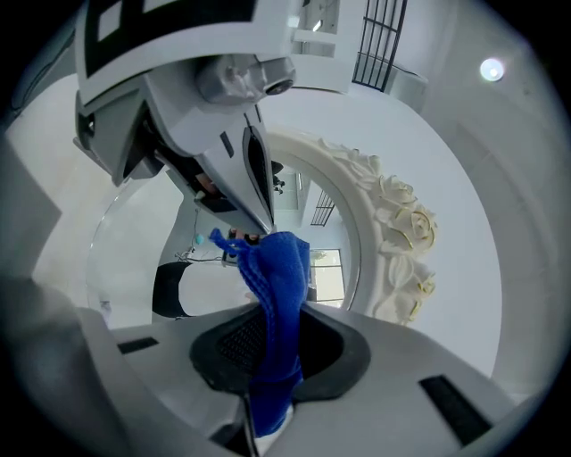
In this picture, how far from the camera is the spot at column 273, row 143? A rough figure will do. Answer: 23 centimetres.
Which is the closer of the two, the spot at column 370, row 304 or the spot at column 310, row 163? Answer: The spot at column 370, row 304.
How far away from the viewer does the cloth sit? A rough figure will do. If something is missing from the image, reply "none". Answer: 8 centimetres.
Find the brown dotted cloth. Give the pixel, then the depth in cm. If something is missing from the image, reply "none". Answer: none
